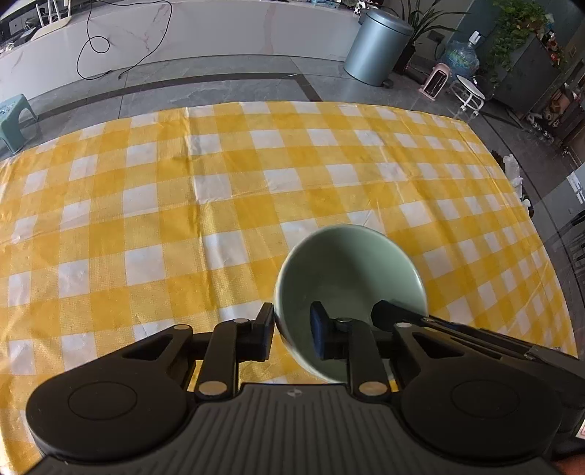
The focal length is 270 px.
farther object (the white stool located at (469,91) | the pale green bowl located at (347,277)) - the white stool
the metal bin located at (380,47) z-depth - 99.3 centimetres
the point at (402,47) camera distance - 99.0 centimetres
